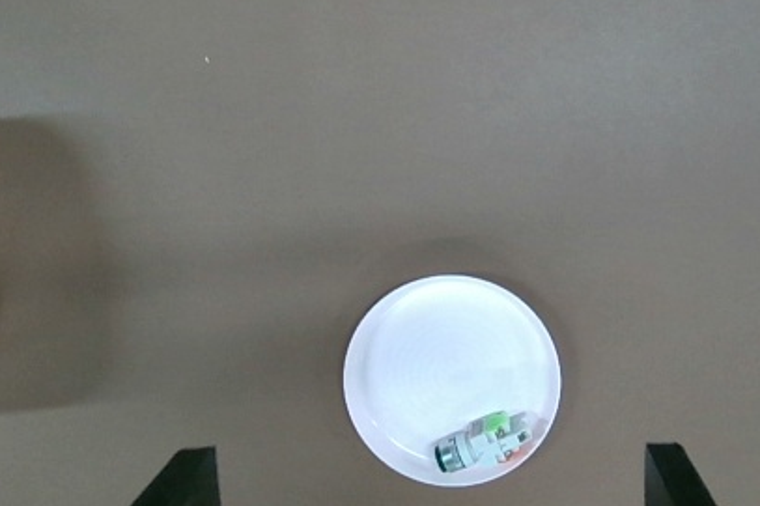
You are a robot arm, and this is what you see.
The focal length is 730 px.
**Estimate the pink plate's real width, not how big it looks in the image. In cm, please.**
18.3 cm.

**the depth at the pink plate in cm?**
61.7 cm.

